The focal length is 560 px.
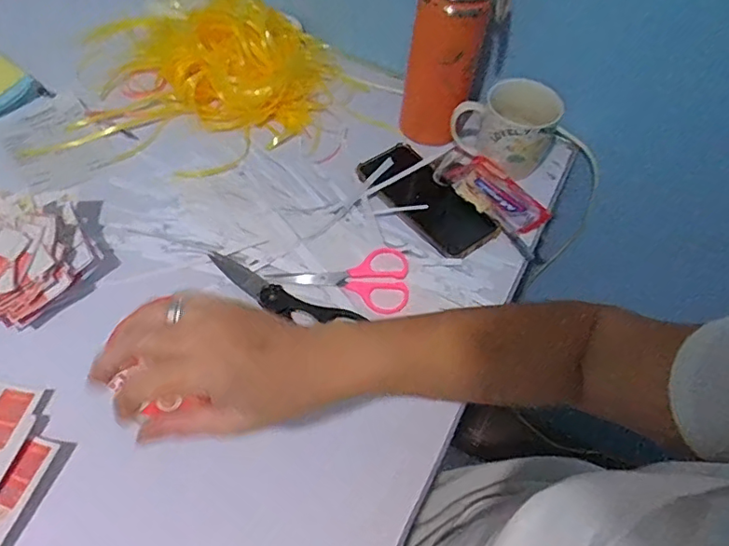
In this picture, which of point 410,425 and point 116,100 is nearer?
point 410,425

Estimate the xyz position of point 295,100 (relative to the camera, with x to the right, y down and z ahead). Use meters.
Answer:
(-0.086, -0.218, 0.708)

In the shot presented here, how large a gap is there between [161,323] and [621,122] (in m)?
0.554

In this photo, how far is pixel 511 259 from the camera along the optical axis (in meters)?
0.607

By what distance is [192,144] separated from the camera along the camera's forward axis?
663 mm

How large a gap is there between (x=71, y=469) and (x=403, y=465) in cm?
26.5

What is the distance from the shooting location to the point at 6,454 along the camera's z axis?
0.449 m

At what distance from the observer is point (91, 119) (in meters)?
0.668

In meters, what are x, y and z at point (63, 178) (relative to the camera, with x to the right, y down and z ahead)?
(-0.334, -0.105, 0.624)

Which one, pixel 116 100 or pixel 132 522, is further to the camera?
pixel 116 100

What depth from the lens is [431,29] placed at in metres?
0.591

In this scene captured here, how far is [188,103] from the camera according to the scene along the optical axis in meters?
0.686

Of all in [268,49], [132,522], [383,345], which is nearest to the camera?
[383,345]

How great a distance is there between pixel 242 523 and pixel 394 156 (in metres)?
0.421

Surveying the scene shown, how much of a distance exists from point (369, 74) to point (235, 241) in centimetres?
33.6

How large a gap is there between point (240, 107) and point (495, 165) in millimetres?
309

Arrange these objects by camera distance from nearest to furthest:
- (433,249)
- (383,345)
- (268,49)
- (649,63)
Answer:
(383,345) < (649,63) < (433,249) < (268,49)

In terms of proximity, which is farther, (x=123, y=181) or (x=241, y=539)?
(x=123, y=181)

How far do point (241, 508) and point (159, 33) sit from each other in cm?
60.1

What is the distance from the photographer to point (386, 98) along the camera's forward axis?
2.412 feet

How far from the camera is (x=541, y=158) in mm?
674

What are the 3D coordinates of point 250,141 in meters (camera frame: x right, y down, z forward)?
(-0.138, -0.159, 0.680)

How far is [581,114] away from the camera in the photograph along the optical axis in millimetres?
669
